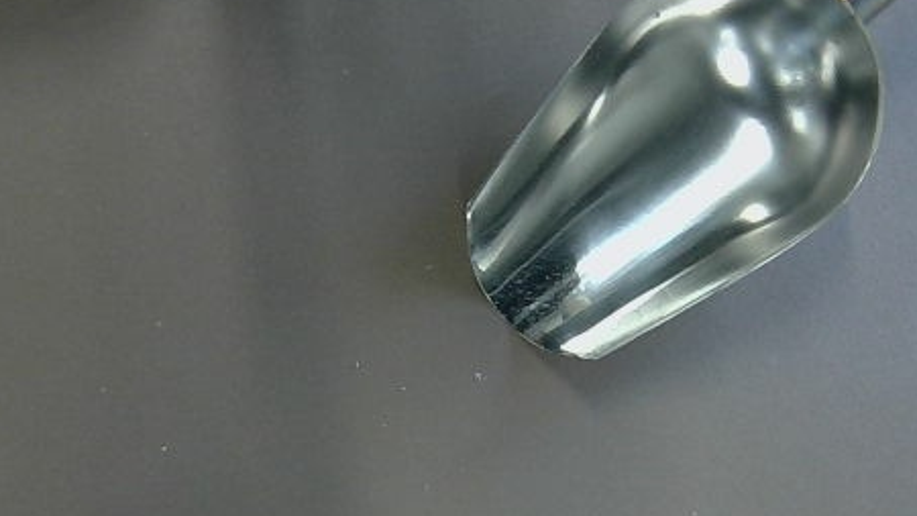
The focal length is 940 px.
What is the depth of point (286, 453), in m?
0.338
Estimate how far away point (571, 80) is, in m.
0.314
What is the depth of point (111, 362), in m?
0.338
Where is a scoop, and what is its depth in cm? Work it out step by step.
Location: (710, 129)
Endpoints: (625, 7), (848, 194)
Span in the image = √((848 − 625)² + (194 − 7)²) = 291 px
True span ≈ 9.5 cm
Depth = focal length × true span ÷ span in the image = 940 × 9.5 ÷ 291 = 30.7 cm
